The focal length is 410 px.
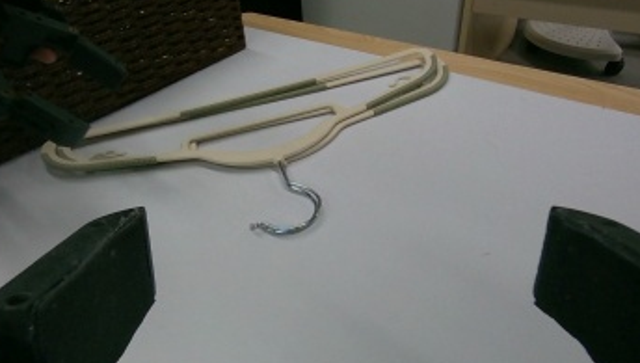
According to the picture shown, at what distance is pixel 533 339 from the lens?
0.691ft

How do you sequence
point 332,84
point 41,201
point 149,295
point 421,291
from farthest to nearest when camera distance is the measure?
1. point 332,84
2. point 41,201
3. point 421,291
4. point 149,295

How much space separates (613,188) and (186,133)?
361mm

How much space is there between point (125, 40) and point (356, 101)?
0.255 meters

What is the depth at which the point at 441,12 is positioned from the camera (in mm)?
1473

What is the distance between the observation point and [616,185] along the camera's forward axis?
29.4 cm

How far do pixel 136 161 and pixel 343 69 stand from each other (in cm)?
24.7

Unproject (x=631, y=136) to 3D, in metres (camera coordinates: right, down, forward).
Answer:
(0.253, -0.036, 0.337)

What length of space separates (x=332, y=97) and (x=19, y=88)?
0.986 feet

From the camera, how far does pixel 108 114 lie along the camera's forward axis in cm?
44.4

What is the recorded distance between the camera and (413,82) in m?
0.421

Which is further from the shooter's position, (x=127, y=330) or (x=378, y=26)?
(x=378, y=26)

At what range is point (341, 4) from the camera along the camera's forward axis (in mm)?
1692

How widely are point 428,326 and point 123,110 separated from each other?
0.394 meters

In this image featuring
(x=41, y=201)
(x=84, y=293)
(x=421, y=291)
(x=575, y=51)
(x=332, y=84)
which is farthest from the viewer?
(x=575, y=51)

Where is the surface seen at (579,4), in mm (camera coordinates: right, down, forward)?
(778, -531, 1251)

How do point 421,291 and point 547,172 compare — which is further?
point 547,172

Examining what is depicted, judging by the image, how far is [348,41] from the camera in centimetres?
59.5

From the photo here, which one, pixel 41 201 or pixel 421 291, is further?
pixel 41 201

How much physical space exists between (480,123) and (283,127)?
18.1 cm

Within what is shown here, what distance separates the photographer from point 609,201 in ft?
0.929

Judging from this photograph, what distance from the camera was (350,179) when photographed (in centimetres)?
32.3

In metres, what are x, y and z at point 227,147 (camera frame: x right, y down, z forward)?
(-0.086, -0.031, 0.375)
